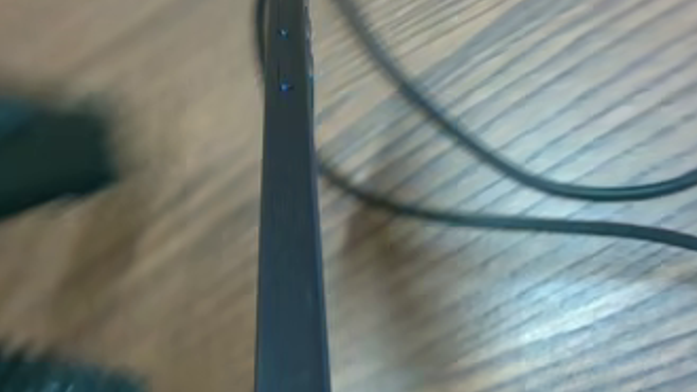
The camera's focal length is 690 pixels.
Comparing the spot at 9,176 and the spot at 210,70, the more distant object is the spot at 210,70.
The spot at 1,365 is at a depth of 16.8 centimeters.
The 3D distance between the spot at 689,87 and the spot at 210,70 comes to 20.0 centimeters.
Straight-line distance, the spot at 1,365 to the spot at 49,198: 8.9 centimeters.
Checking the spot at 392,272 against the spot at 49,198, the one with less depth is the spot at 49,198.
